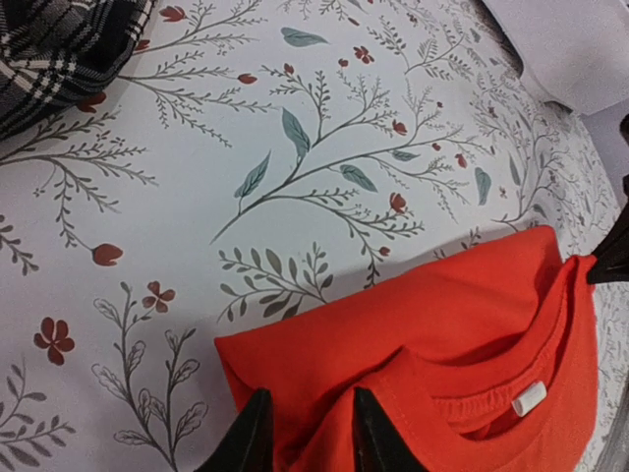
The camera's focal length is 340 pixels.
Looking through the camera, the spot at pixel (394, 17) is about 244 millimeters away.
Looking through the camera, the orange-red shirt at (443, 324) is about 140 millimeters away.
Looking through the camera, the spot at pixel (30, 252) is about 98 millimeters away.
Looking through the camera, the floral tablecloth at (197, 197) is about 133 millimeters away.
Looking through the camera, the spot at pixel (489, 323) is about 155 millimeters away.
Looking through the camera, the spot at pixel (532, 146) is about 286 millimeters away.
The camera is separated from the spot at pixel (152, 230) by 122 millimeters.
